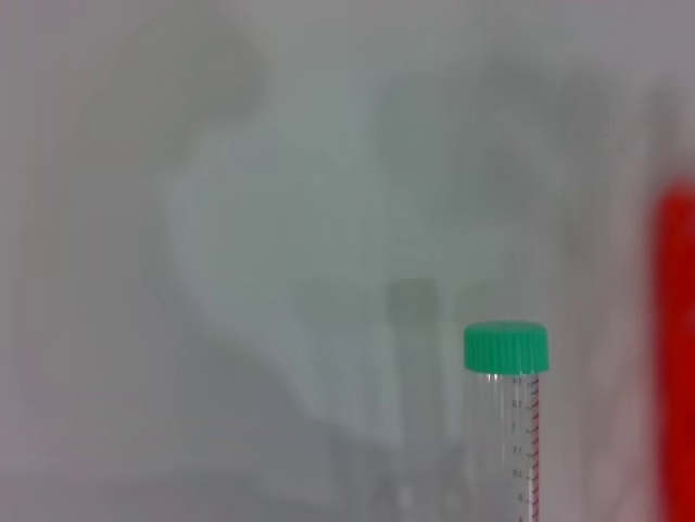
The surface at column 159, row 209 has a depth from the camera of 17.3 centimetres.
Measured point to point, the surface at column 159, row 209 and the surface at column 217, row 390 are 5.1 centimetres apart.
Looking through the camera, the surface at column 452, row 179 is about 21.5 centimetres away.
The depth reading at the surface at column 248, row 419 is 18.2 centimetres.
